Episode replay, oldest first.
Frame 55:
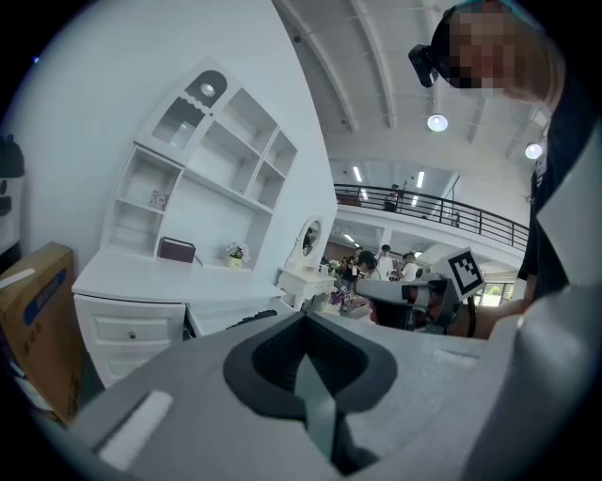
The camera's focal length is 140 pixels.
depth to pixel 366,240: 5.39 m
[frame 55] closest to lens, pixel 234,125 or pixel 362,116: pixel 234,125
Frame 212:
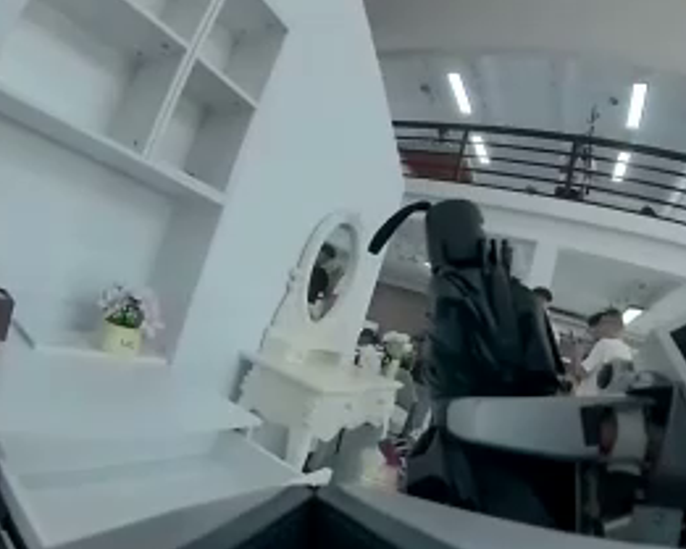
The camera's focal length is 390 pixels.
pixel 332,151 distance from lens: 1.93 m
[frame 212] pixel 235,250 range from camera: 1.51 m
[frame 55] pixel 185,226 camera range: 0.81 m
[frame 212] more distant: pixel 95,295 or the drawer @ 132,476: pixel 95,295
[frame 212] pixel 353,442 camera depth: 2.45 m
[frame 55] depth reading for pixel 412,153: 3.74 m
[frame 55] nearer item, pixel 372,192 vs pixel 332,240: pixel 372,192
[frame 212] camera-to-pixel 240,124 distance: 1.15 m
